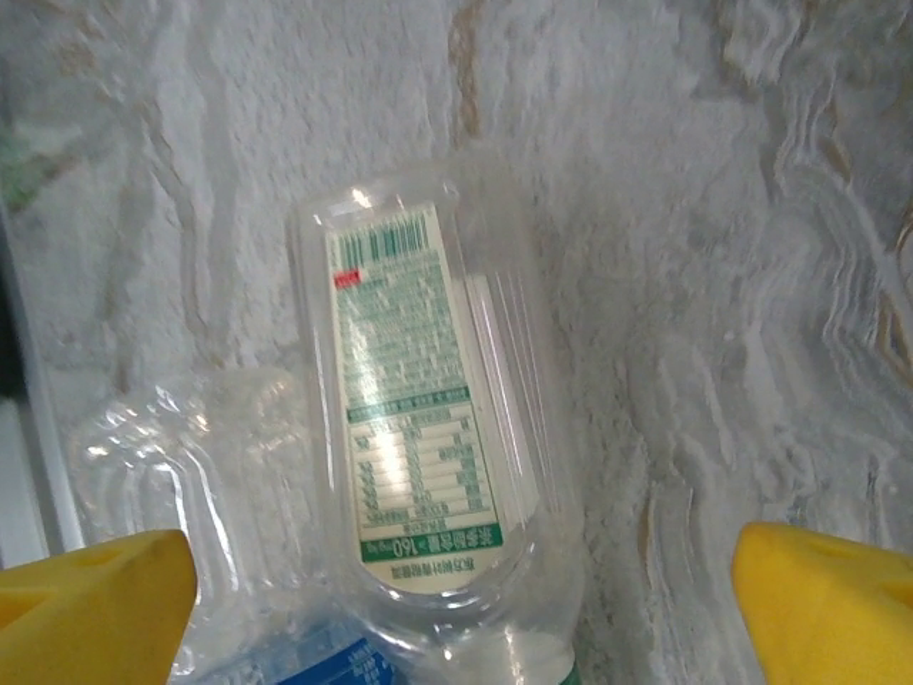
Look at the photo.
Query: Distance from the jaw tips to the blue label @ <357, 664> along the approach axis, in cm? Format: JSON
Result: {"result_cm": 1.8}
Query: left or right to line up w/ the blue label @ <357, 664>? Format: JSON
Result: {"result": "left"}
